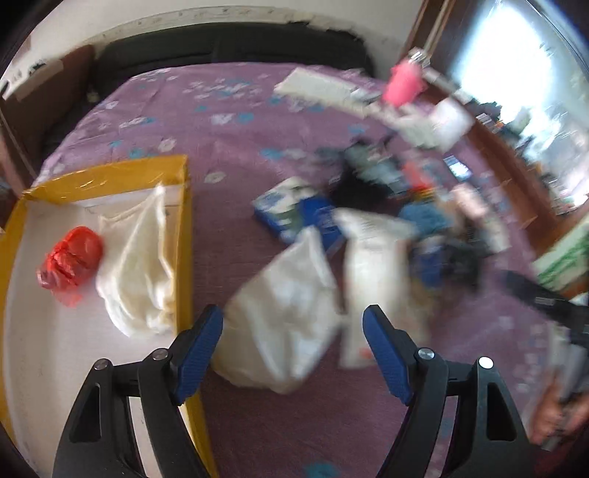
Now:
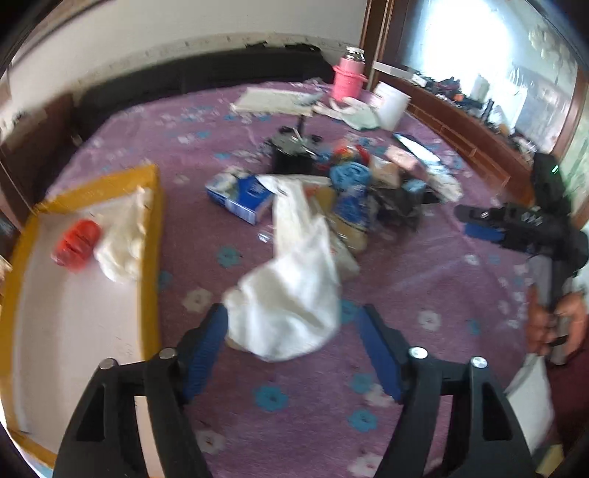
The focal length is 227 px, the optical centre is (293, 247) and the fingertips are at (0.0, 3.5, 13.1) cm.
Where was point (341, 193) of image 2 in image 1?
[416, 245]
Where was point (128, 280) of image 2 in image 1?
[150, 336]
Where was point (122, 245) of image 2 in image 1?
[138, 284]
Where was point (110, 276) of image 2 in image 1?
[122, 329]
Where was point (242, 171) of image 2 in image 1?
[302, 187]
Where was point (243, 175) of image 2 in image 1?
[305, 195]
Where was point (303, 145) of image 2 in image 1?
[381, 172]
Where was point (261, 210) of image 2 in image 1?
[330, 255]
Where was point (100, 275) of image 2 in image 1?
[106, 320]
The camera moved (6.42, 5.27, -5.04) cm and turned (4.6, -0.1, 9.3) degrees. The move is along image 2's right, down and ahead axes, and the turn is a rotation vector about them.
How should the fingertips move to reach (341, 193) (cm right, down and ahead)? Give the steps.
In image 1: (416, 245)
Lens distortion: too large to triangulate
Depth by eye ≈ 24.4 cm
Right of the camera ≈ 5.4 cm
Down from the camera ≈ -6.0 cm
Offset = (right, down, depth) − fingertips = (5.4, -6.0, 24.4) − (0.0, 3.5, 13.1) = (5.4, -9.5, 11.3) cm
If I closed now, would that point be between the fingertips? no
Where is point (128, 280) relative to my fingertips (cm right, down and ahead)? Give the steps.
In image 1: (150, 336)
Lens distortion: too large to triangulate
Depth by eye ≈ 17.0 cm
Right of the camera ≈ -15.5 cm
Down from the camera ≈ 3.1 cm
Offset = (right, down, depth) − fingertips = (-15.5, 3.1, 17.0) − (0.0, 3.5, 13.1) = (-15.5, -0.4, 3.9) cm
If I closed now, would that point be between the fingertips? no
